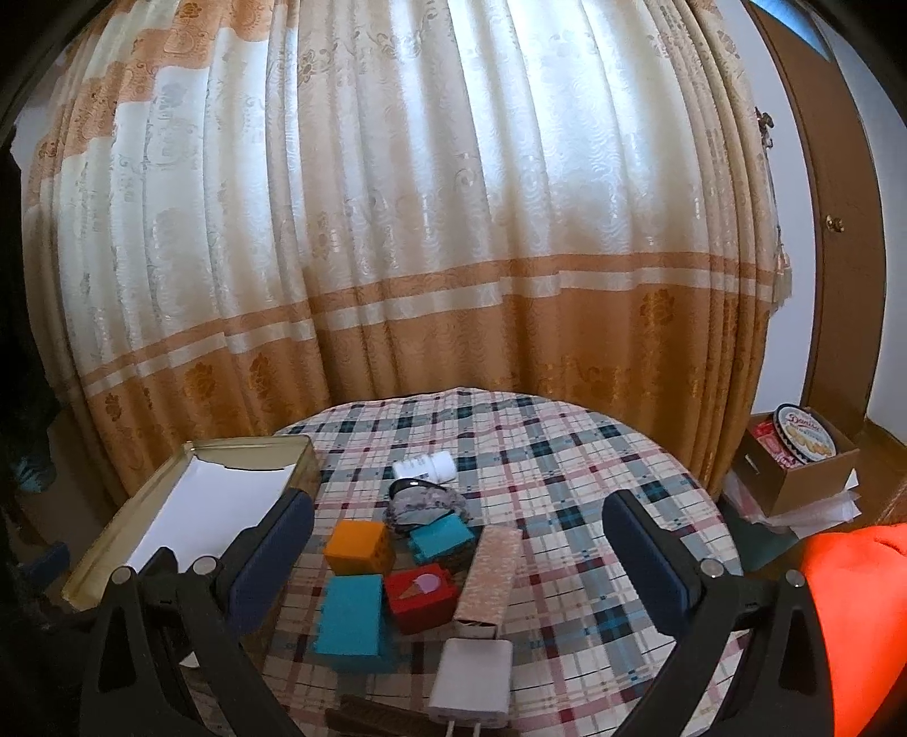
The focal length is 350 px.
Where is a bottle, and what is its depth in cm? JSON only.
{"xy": [426, 467], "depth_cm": 31.9}
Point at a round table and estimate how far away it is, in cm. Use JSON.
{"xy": [594, 482], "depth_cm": 29.9}
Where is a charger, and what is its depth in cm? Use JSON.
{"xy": [473, 680], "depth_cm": 13.4}
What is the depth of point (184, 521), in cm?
27.0
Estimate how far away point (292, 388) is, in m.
0.627
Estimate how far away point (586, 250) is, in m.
0.560
